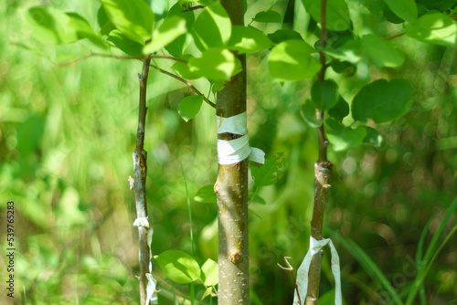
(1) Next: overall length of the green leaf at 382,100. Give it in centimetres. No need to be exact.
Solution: Approximately 6 centimetres.
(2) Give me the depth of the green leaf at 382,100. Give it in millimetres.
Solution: Looks like 668 millimetres.
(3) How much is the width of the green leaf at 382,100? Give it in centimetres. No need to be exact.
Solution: Roughly 4 centimetres.
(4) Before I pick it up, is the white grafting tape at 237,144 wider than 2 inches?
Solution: no
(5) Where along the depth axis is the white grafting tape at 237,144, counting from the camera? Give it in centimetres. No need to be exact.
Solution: Approximately 74 centimetres.
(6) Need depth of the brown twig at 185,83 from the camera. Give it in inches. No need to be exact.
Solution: It's roughly 29 inches from the lens.
